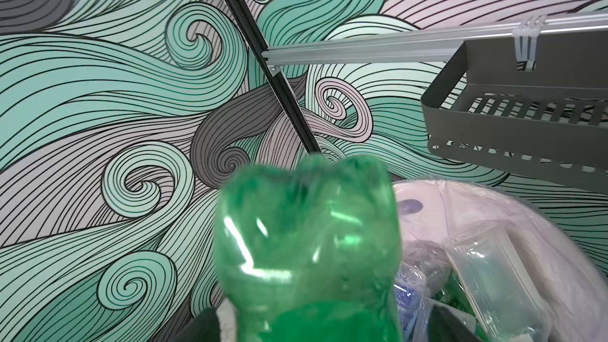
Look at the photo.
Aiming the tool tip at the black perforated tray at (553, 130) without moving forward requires 17.1cm right and 2.0cm up.
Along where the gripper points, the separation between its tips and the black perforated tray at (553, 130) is 12.7cm.
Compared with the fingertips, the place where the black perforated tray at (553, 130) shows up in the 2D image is higher.
